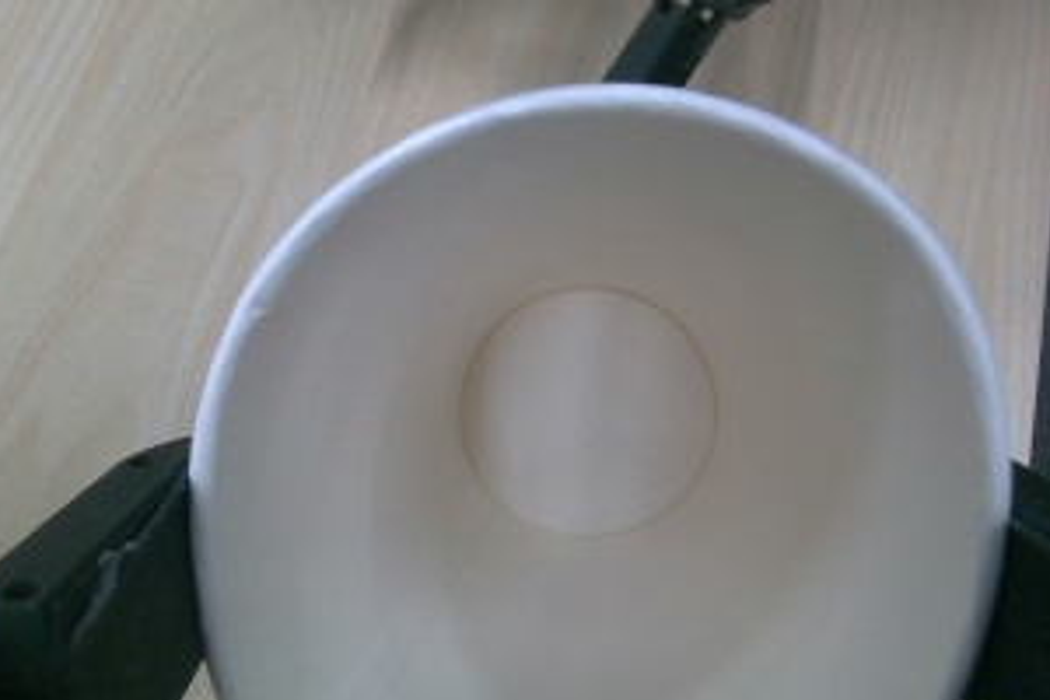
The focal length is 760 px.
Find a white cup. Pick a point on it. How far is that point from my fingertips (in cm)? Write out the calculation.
Where the fingertips would meet: pixel (541, 470), depth: about 11.4 cm
White cup: pixel (593, 474), depth: about 14.4 cm
Ahead = object depth - fingertip depth = 14.4 - 11.4 = 3.0 cm
Right of the fingertips: about 1.2 cm
Down from the fingertips: about 0.3 cm
Straight-line distance = sqrt(ahead^2 + right^2 + down^2) = sqrt(3.0^2 + 1.2^2 + 0.3^2) = 3.2 cm
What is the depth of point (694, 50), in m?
0.176
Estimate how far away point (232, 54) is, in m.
0.233
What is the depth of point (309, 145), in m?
0.226
